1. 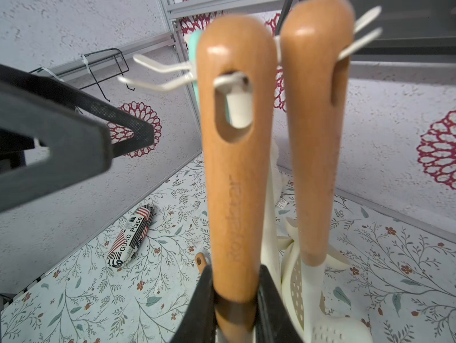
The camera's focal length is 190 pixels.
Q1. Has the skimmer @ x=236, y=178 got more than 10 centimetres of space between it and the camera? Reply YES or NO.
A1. NO.

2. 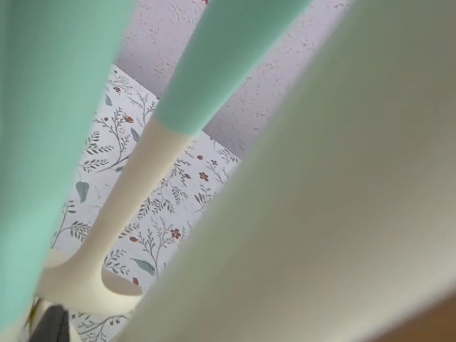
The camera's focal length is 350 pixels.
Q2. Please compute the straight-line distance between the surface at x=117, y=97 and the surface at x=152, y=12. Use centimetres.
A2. 18.3 centimetres.

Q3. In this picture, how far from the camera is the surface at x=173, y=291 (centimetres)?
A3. 5.9 centimetres.

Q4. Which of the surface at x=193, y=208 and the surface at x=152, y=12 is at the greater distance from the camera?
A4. The surface at x=152, y=12.

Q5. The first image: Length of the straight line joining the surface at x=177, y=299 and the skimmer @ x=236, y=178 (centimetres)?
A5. 43.4 centimetres.

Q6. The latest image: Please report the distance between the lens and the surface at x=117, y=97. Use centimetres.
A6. 56.0 centimetres.

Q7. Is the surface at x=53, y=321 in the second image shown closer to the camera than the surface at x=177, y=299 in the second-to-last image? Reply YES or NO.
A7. YES.

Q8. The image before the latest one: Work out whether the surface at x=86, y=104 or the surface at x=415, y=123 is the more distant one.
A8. The surface at x=415, y=123.

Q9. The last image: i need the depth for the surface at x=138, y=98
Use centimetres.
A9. 59.3 centimetres.

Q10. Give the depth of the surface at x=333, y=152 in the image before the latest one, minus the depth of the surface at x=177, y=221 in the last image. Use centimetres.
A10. -38.8 centimetres.

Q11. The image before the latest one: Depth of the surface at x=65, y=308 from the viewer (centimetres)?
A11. 44.3 centimetres.

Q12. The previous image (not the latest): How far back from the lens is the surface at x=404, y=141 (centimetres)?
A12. 36.7 centimetres.

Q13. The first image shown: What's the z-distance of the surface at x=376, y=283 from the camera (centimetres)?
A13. 34.4 centimetres.

